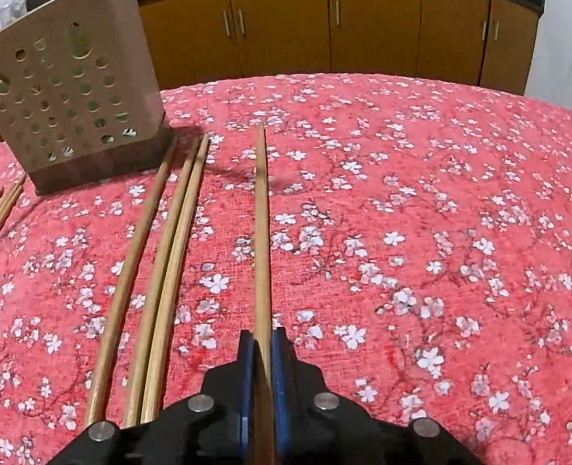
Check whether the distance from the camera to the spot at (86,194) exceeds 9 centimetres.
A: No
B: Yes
B
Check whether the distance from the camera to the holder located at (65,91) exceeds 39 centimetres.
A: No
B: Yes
A
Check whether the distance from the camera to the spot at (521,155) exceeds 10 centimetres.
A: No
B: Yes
B
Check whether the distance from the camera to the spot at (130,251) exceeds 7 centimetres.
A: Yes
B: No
A
